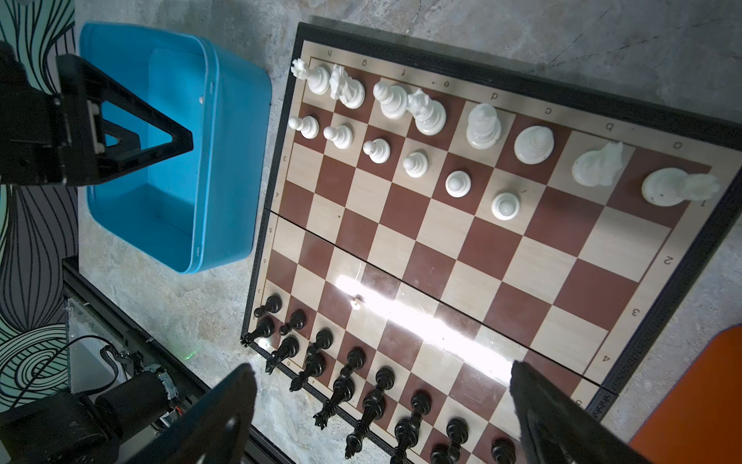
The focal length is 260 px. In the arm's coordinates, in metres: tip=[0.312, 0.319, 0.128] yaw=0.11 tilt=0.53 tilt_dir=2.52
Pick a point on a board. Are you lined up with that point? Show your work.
Board: at (441, 248)
Going straight down, the gripper lands at: (436, 286)
Error right in the image ~ 0.004 m
Error up in the image ~ 0.026 m
Image right, in the arm's axes = (cos(yaw), sin(yaw)) = (cos(0.11), sin(0.11)) = (0.994, 0.110)
Image up, in the arm's axes = (-sin(yaw), cos(yaw)) = (-0.110, 0.994)
Move = error right * image right + error up * image up = 0.004 * (0.994, 0.110) + 0.026 * (-0.110, 0.994) = (0.001, 0.026) m
New position = tip + move = (0.312, 0.319) + (0.001, 0.026) = (0.313, 0.345) m
Distance to move = sqrt(0.001**2 + 0.026**2) = 0.026 m
Lined up (within 0.02 m)? 0.026 >= 0.02, so no
